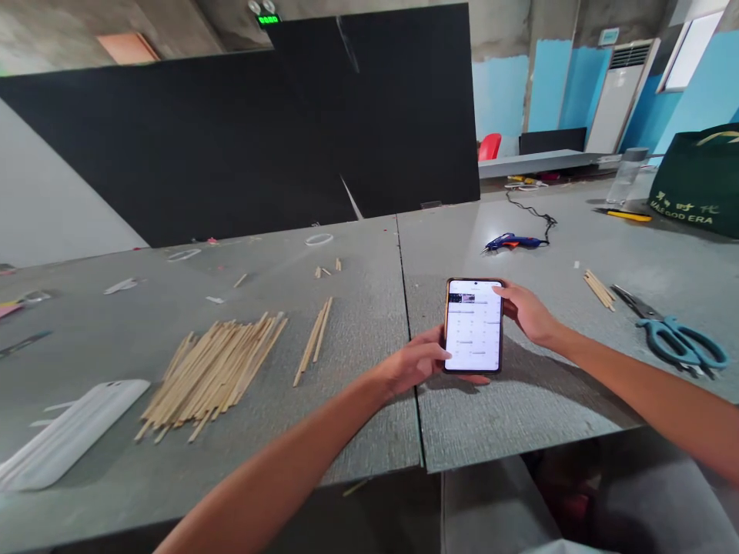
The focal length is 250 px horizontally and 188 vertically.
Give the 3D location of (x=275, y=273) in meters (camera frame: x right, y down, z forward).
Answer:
(-0.232, -0.012, 0.775)

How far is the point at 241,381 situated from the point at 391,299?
286mm

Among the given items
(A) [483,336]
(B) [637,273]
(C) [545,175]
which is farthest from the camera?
(C) [545,175]

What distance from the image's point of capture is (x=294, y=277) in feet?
2.398

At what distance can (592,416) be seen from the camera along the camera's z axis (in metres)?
0.233

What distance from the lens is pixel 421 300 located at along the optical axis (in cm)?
50.4

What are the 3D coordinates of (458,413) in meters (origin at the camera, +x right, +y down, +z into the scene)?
(0.109, 0.230, 0.299)

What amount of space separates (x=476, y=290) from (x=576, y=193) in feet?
2.797

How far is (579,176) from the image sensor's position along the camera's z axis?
0.892m

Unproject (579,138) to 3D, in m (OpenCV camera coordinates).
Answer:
(3.300, -2.995, 3.220)

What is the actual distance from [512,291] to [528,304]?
0.028 meters

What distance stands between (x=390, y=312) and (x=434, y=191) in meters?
0.655

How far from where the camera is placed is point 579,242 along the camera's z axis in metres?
0.509

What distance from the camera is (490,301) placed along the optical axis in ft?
0.999

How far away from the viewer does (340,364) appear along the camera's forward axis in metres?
0.439

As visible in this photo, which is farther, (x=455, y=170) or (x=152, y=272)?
(x=152, y=272)

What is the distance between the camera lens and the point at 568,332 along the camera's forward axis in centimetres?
24.2

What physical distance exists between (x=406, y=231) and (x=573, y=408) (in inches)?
27.42

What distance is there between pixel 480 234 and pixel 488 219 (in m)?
0.116

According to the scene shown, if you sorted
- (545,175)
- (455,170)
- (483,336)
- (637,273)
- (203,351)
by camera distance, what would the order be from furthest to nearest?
(545,175), (455,170), (203,351), (637,273), (483,336)

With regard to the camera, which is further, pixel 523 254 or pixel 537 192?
pixel 537 192

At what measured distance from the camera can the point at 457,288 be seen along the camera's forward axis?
319 mm

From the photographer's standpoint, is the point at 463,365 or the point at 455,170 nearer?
the point at 463,365
